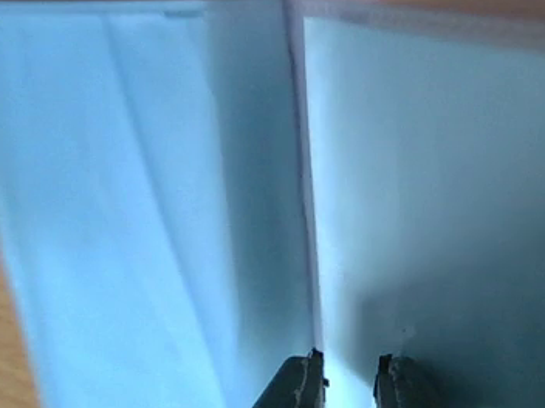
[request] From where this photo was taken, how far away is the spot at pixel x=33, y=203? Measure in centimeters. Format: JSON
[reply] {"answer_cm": 11.6}
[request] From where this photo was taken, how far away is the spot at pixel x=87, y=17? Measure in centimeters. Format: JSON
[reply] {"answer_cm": 9.3}
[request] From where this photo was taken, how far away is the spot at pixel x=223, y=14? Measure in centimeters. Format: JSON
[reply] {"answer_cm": 8.5}
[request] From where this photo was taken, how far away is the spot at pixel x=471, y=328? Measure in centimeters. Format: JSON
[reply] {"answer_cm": 8.6}
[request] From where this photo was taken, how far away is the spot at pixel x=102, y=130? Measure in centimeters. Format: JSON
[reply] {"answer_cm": 10.1}
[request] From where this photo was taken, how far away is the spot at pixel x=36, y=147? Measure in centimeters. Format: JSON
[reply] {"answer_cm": 11.1}
